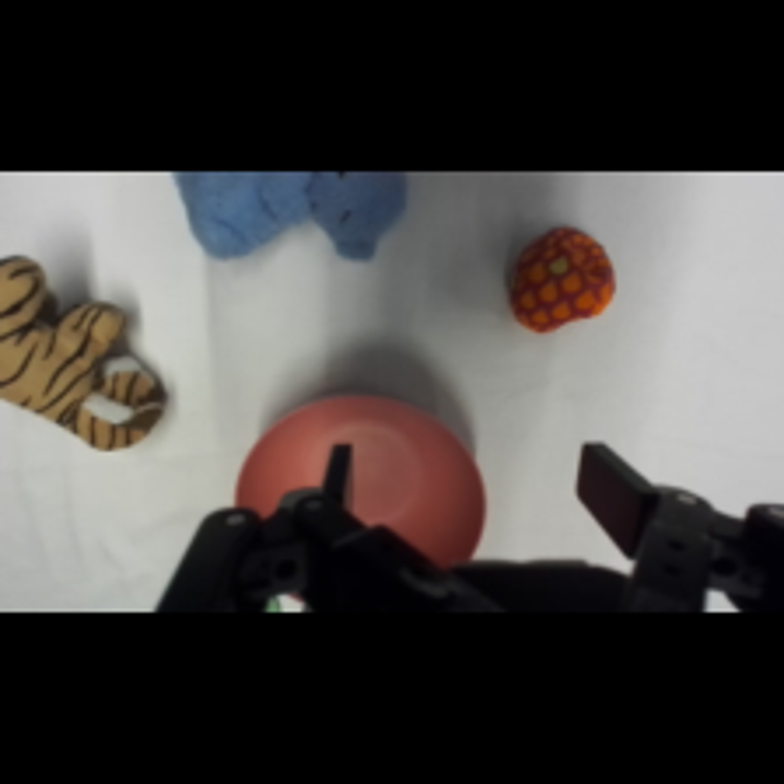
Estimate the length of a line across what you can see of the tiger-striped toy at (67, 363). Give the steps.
Physical size ~ 7.9 cm
Edge pixels: (41, 414), (99, 306)
Size in the image = sqrt((99 - 41)**2 + (414 - 306)**2) = 123 px
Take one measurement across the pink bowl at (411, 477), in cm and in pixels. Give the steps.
Physical size ~ 15.8 cm
Edge pixels: (265, 441), (484, 502)
Size in the image = sqrt((484 - 265)**2 + (502 - 441)**2) = 227 px
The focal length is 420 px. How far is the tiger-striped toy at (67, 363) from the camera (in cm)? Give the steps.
Distance = focal length * physical size / size in the image = 420 * 7.9 / 123 = 27.0 cm
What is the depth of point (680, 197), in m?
0.291
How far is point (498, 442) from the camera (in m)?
0.343
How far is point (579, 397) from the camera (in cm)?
33.2
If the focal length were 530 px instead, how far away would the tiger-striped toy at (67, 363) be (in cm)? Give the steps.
Distance = focal length * physical size / size in the image = 530 * 7.9 / 123 = 34.0 cm
